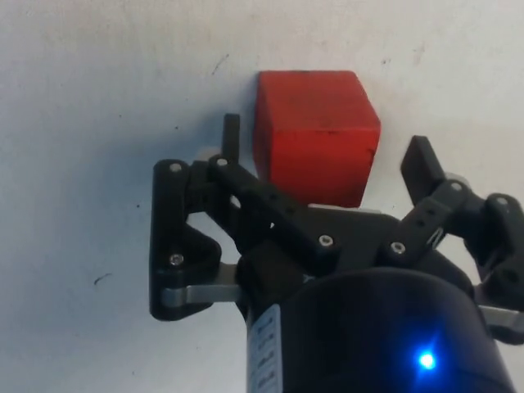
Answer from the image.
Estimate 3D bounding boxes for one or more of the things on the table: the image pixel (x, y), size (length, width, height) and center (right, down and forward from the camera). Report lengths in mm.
red cube: [317, 135], [49, 45, 51], [22, -30, 244] mm

